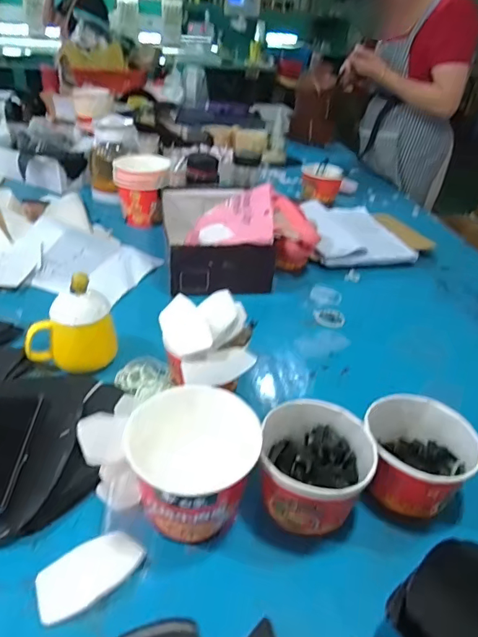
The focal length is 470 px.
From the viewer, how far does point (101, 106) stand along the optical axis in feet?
4.710

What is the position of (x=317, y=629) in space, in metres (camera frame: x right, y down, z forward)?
(0.069, 0.271, 0.419)

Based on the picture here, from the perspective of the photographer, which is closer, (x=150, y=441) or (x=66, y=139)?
(x=150, y=441)

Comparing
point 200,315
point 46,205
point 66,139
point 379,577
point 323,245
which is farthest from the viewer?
point 66,139

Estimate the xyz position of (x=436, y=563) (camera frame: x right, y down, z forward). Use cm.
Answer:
(16.2, 20.0, 39.3)

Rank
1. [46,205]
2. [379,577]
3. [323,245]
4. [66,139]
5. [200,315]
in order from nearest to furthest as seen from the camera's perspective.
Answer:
1. [379,577]
2. [200,315]
3. [323,245]
4. [46,205]
5. [66,139]

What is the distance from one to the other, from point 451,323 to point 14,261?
0.824m

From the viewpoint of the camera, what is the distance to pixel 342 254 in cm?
95.3

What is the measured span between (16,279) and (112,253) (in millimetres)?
183

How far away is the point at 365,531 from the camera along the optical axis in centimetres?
51.1

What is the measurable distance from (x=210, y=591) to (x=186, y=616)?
0.030 meters

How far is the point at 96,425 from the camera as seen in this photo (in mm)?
545

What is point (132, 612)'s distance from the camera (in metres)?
0.427

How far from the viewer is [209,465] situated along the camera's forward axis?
1.485 feet

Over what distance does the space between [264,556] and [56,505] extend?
220mm

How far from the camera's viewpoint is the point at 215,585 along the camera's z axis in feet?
1.490

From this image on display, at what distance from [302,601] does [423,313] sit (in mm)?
580

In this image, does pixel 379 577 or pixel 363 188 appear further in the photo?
pixel 363 188

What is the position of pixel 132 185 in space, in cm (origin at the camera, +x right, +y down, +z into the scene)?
(-23.8, -29.8, 104.0)

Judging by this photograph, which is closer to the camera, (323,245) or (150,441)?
(150,441)

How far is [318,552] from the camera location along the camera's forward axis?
48.7cm

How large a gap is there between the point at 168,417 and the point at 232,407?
69 millimetres

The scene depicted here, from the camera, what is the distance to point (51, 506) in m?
0.487
